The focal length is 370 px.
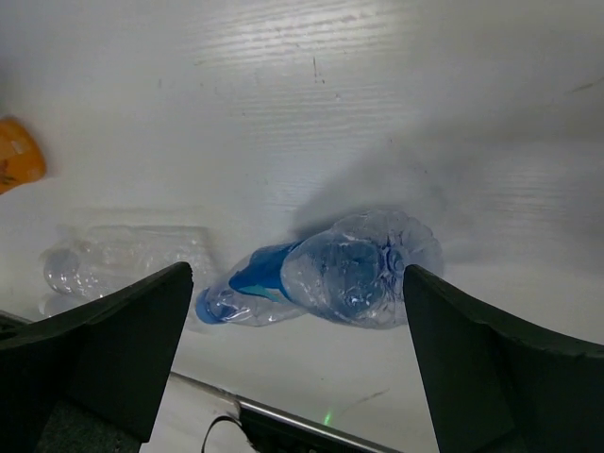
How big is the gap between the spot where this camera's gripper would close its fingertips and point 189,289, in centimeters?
4.3

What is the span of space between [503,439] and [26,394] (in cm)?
9.0

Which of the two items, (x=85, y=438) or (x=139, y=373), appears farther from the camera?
(x=139, y=373)

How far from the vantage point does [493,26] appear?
15.3 centimetres

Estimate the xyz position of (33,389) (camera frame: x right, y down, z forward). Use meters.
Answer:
(-0.050, 0.030, 0.066)

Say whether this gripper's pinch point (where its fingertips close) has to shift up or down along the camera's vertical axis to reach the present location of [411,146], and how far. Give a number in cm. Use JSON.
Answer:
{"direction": "up", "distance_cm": 6.0}

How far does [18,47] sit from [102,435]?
1.083 feet

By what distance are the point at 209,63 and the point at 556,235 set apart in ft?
0.702

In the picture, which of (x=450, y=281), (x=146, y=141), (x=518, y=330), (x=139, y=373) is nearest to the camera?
(x=518, y=330)

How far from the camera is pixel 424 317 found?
12.1cm

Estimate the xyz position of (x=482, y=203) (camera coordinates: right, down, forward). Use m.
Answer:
(0.090, -0.011, 0.192)

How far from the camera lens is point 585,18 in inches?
5.50

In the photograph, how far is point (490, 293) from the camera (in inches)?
8.55

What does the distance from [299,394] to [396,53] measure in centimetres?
32.1

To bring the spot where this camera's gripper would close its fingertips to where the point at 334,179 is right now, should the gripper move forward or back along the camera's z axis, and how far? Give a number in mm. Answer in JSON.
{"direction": "forward", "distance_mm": 75}

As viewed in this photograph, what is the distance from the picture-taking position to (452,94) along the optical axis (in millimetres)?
173

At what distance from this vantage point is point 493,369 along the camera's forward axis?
0.075m

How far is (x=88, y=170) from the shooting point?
33.1cm

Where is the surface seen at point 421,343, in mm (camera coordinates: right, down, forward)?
(37, 40, 124)

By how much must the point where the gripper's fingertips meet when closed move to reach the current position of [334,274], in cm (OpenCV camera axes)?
(1.7, 0.4, 1.8)

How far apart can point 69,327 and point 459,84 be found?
6.85 inches

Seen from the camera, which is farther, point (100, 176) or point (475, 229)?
point (100, 176)

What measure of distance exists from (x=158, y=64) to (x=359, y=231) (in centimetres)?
17.6

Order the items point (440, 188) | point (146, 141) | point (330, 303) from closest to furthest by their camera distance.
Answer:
1. point (330, 303)
2. point (440, 188)
3. point (146, 141)

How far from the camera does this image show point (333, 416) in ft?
1.184

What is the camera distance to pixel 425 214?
0.210m

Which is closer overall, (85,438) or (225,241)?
(85,438)
